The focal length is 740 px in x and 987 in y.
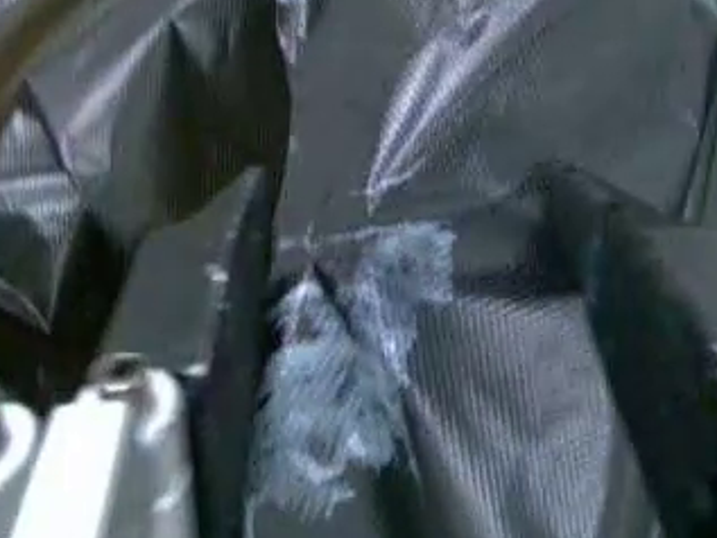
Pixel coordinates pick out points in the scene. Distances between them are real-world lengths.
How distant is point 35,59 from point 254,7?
0.168 feet

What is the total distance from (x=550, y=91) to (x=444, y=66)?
0.02 m

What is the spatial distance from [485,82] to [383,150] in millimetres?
21

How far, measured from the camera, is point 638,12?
0.446 ft

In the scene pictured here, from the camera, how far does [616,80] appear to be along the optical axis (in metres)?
0.13

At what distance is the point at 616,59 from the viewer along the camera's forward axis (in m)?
0.13

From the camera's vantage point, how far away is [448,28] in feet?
0.44

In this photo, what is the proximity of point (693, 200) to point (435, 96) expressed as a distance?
0.05m

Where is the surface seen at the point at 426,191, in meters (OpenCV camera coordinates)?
(0.011, -0.010, 0.125)

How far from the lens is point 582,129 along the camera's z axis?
0.13 metres

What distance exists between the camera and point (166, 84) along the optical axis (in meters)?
0.16

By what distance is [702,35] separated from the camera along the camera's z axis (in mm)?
137

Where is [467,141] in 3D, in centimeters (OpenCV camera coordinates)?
(1.9, -1.7, 12.8)

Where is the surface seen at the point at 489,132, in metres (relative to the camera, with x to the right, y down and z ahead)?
(0.023, -0.018, 0.129)

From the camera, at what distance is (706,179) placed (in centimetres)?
13.3

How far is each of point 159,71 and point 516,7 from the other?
0.08 meters

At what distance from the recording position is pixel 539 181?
0.13m
